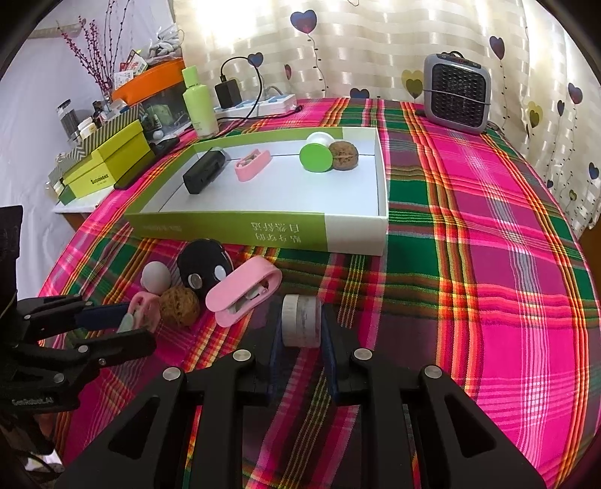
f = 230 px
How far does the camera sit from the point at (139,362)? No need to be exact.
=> 12 centimetres
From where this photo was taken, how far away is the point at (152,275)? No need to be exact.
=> 15 centimetres
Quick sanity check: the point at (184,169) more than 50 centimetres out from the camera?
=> no
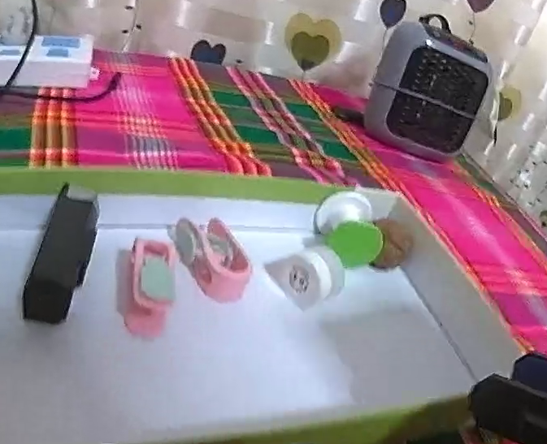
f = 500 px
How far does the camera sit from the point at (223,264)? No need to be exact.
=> 23 centimetres
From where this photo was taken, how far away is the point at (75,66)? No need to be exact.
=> 38 centimetres
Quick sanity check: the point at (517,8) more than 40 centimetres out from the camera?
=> yes
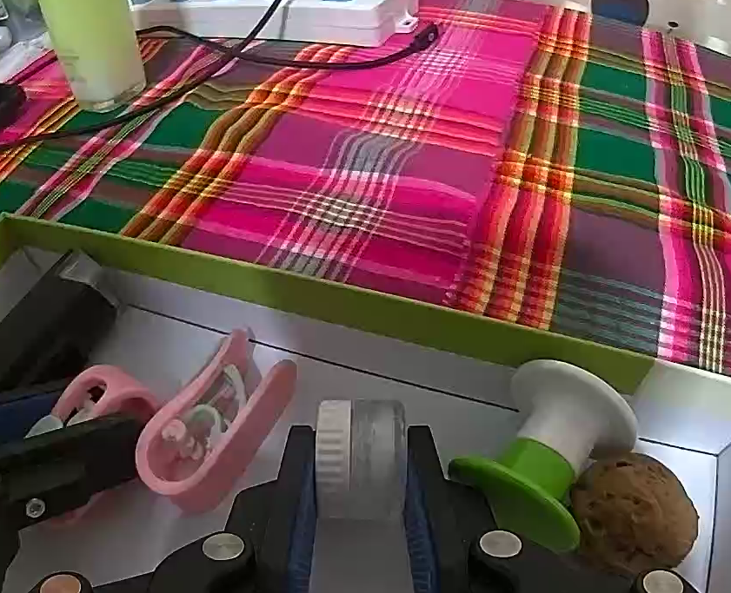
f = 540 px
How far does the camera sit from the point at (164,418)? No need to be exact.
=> 12 centimetres
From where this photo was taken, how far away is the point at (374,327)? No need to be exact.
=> 13 centimetres
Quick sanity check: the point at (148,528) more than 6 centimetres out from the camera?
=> yes
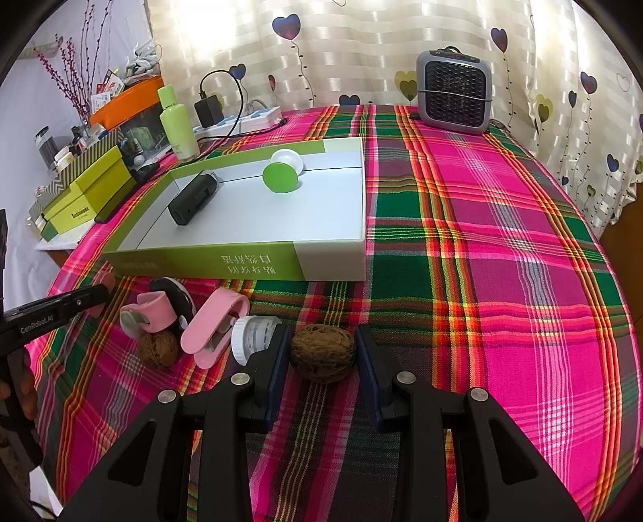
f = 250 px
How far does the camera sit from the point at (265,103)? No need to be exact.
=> 50 centimetres
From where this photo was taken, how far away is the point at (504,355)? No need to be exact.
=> 10 centimetres
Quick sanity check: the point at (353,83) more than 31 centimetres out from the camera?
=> yes
